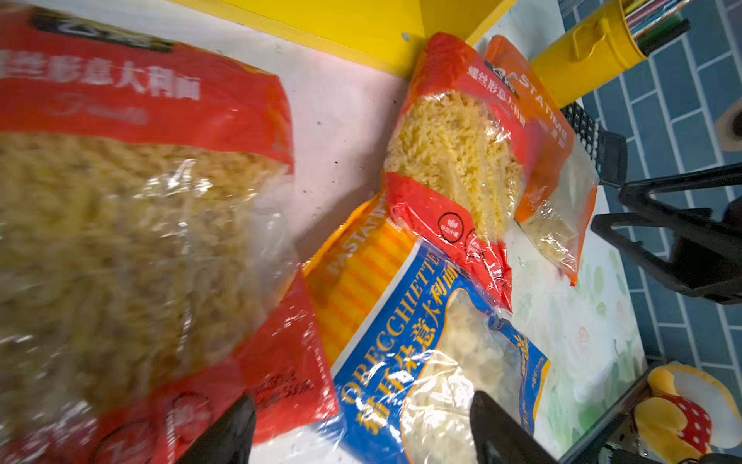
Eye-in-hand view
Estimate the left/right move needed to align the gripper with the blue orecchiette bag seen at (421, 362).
Looks like 41 millimetres to the right.
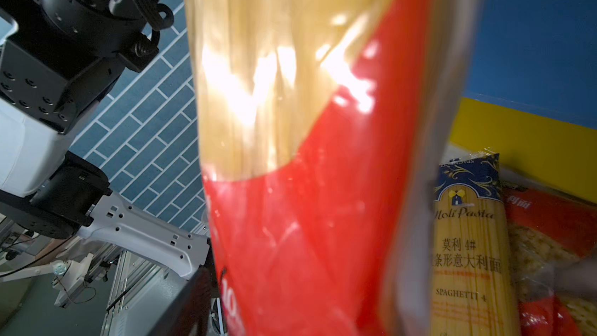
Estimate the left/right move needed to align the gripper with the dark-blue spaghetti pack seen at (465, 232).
Looks like 228 millimetres to the right.
